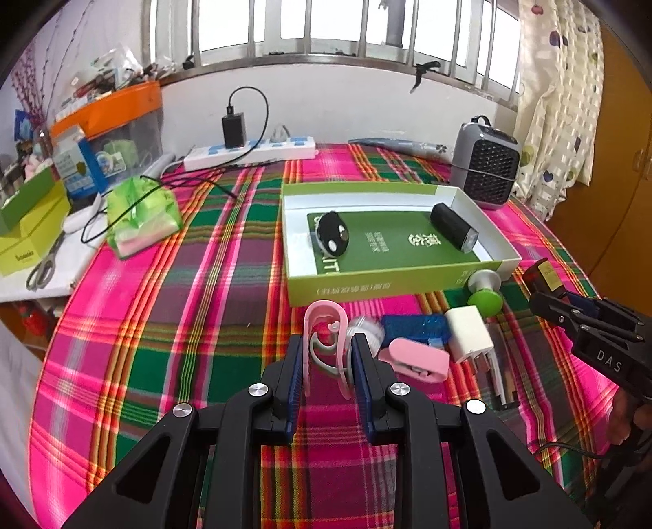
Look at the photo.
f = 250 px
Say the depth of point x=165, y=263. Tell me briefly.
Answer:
9.1 inches from the camera.
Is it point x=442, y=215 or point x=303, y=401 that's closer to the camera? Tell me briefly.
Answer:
Point x=303, y=401 is nearer the lens.
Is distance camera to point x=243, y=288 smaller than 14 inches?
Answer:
Yes.
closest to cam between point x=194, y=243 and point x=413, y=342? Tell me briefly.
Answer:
Point x=413, y=342 is in front.
